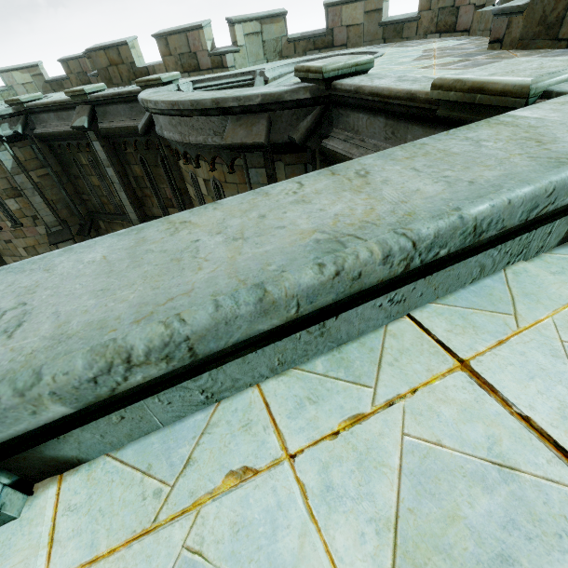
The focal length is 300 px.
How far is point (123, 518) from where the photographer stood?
3.29ft

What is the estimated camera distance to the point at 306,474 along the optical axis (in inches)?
41.0

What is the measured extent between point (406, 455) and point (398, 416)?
0.14 meters

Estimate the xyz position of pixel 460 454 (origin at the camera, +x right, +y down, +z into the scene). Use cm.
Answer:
(61, 59, 103)

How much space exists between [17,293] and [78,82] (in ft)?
75.5

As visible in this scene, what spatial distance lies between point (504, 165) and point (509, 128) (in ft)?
1.95

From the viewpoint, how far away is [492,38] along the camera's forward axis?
587 cm

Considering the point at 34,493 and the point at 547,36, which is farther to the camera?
the point at 547,36

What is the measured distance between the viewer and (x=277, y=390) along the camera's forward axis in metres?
1.29

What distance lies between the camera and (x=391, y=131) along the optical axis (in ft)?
13.2

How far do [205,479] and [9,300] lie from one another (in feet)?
3.15

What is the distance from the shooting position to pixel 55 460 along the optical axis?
3.57 feet

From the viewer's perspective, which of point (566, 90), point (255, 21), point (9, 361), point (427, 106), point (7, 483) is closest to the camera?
point (9, 361)

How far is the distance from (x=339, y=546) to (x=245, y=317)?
0.74 meters

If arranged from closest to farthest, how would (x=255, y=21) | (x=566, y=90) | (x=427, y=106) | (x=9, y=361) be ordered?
(x=9, y=361) < (x=566, y=90) < (x=427, y=106) < (x=255, y=21)

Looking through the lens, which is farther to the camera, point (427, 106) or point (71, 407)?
point (427, 106)

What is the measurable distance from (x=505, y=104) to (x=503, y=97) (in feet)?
0.20

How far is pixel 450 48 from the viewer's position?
709cm

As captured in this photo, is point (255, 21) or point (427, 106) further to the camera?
point (255, 21)

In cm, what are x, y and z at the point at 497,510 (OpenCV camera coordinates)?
(65, 69, 90)

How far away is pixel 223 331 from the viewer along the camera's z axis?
926 mm

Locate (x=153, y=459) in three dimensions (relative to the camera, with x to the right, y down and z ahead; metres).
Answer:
(-0.50, 0.68, 1.14)

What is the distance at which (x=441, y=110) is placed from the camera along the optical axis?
3.08 meters
